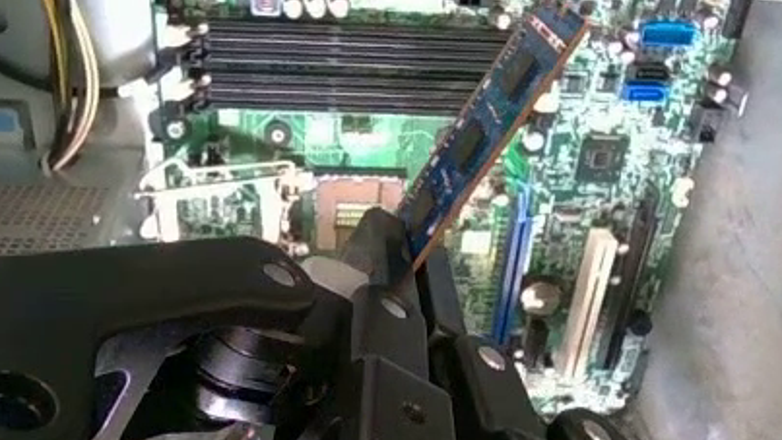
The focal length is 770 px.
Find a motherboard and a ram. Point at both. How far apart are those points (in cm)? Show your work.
Motherboard: pixel (600, 152), depth ≈ 34.8 cm
Ram: pixel (493, 134), depth ≈ 14.1 cm
Offset in the image plane ≈ 9.0 cm
Depth offset = 34.8 − 14.1 = 20.7 cm
Distance = √(offset in the image plane² + depth offset²) = √(9.0² + 20.7²) = 22.6 cm
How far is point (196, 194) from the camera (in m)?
0.322
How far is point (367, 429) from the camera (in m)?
0.085
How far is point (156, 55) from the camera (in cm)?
31.0
